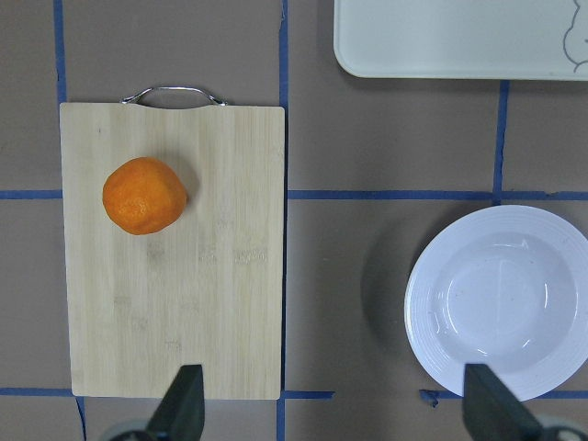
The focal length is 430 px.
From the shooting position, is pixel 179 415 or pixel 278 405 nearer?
pixel 179 415

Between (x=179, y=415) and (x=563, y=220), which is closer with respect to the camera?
(x=179, y=415)

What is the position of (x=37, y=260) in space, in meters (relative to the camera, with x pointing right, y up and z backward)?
(-0.297, -0.044, -0.487)

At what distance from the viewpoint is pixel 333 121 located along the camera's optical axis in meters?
0.47

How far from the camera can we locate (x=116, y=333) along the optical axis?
0.48m

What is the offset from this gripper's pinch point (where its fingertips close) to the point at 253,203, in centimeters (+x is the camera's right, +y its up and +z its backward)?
(-6.0, 7.8, -30.5)

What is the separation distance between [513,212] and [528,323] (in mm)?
139

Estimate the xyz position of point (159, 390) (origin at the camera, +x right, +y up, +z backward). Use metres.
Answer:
(-0.157, -0.192, -0.488)

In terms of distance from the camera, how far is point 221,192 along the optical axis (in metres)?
0.46

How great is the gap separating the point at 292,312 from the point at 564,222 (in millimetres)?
311

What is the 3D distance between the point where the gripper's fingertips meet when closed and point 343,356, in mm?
360

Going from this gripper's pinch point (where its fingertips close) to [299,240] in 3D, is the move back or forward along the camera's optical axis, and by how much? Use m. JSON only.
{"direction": "forward", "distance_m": 0.326}

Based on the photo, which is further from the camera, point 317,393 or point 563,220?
point 317,393

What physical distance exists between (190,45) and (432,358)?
43.2 cm

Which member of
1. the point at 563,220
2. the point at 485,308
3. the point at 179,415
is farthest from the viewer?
the point at 485,308

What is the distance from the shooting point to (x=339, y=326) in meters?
0.50

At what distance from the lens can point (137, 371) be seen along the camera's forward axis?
0.48 m

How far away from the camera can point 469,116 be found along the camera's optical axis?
18.51 inches

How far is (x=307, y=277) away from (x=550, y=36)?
0.37 meters

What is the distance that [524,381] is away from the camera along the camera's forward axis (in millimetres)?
479

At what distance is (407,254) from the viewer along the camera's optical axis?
0.49 m

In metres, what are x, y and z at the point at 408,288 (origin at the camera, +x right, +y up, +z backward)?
(0.120, -0.072, -0.459)

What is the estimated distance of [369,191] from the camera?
1.575ft

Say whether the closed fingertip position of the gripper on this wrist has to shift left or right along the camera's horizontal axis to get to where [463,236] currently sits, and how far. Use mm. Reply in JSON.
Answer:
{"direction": "right", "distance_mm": 166}

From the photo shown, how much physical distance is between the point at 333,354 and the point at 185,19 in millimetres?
410

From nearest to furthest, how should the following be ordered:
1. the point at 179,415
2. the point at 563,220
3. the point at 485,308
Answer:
the point at 179,415 < the point at 563,220 < the point at 485,308

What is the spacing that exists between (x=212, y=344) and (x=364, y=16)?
39.5cm
